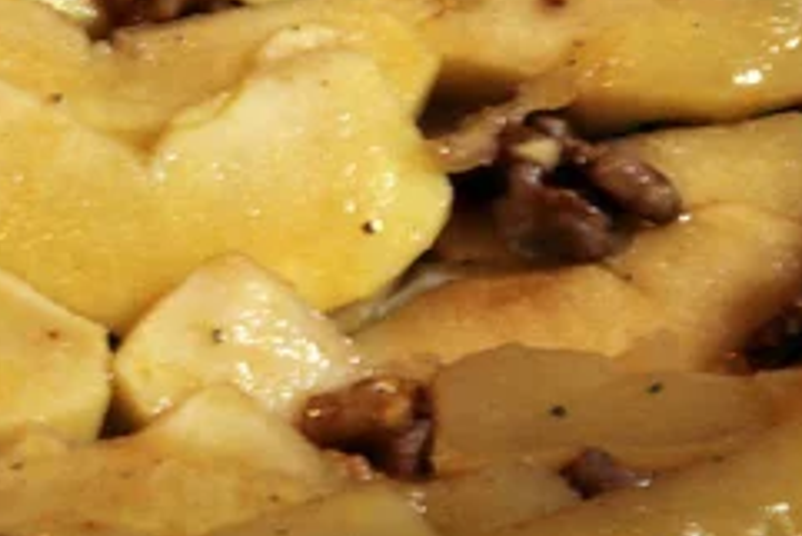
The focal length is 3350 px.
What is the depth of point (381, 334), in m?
0.398
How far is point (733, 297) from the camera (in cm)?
39.8
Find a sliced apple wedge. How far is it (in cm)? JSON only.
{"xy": [171, 184], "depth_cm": 39.8}
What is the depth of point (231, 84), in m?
0.410
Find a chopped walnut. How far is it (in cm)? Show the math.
Pixel: (557, 188)
Endpoints: (440, 151), (673, 221)
Span in the image = sqrt((673 - 440)^2 + (221 - 151)^2) = 243 px
True span: about 2.9 cm
Distance = focal length * true span / span in the image = 3350 * 2.9 / 243 = 40.0 cm
